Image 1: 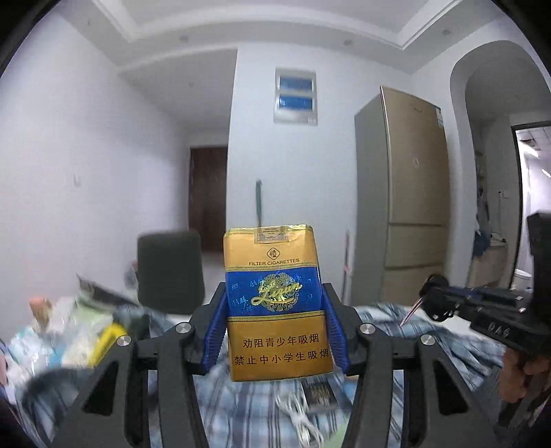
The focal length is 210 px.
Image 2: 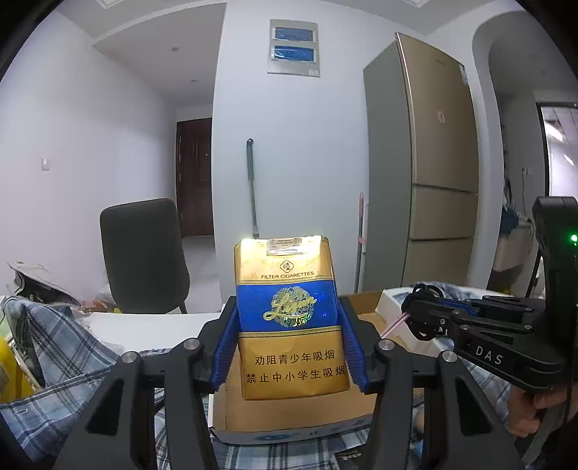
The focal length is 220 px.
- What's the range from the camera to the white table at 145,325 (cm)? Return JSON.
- {"value_cm": 29.2}
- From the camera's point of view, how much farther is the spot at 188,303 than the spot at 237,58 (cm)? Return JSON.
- {"value_cm": 80.4}
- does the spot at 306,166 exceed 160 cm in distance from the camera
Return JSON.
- {"value": false}
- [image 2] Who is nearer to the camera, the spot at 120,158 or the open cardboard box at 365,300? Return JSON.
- {"value": "open cardboard box at 365,300"}
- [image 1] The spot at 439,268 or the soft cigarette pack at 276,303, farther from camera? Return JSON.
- {"value": "spot at 439,268"}
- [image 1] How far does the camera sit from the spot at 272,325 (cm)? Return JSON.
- {"value_cm": 9.8}
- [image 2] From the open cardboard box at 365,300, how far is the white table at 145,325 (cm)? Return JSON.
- {"value_cm": 35.8}
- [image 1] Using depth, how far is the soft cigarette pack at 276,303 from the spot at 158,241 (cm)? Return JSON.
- {"value_cm": 100.6}
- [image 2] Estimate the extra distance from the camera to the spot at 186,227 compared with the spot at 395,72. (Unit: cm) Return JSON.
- {"value_cm": 295.0}
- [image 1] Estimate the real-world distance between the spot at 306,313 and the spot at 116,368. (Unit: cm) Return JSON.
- {"value_cm": 9.0}
